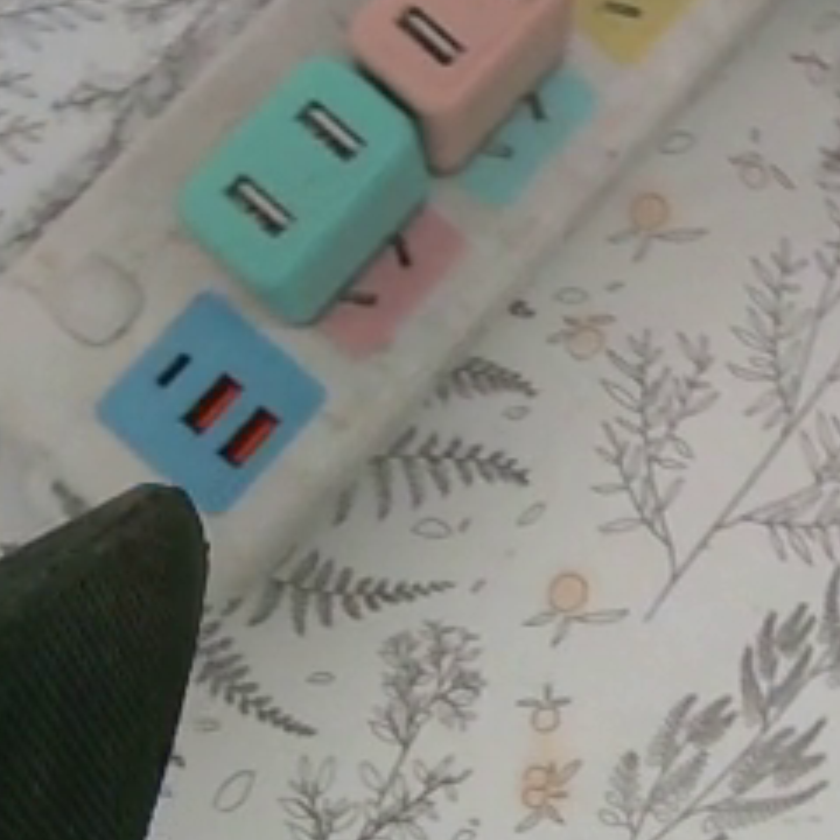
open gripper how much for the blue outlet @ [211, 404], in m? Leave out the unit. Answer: 0.034
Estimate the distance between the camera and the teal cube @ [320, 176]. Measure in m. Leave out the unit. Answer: 0.237
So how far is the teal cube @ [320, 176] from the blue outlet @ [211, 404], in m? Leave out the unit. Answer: 0.064
